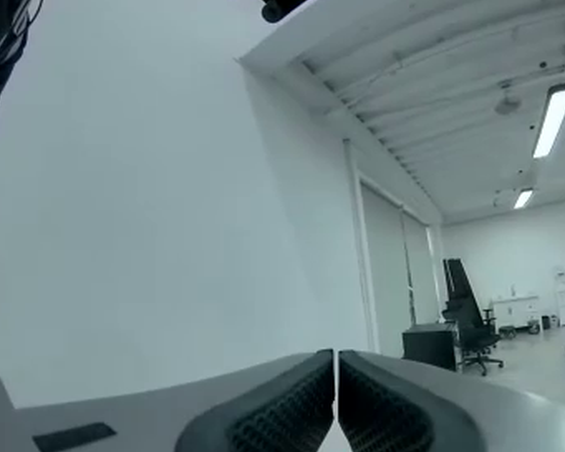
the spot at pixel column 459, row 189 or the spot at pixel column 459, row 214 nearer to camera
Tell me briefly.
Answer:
The spot at pixel column 459, row 189 is nearer the lens.
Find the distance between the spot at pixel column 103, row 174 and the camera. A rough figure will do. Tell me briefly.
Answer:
The camera is 0.7 metres from the spot at pixel column 103, row 174.
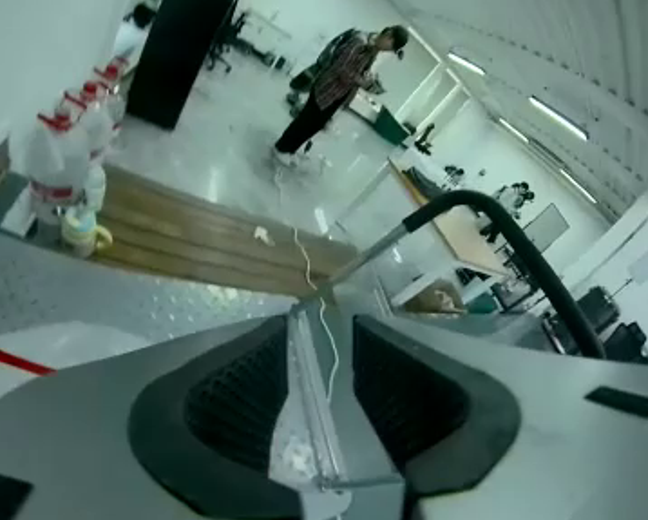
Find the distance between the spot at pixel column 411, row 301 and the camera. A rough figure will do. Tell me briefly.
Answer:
The camera is 1.9 metres from the spot at pixel column 411, row 301.
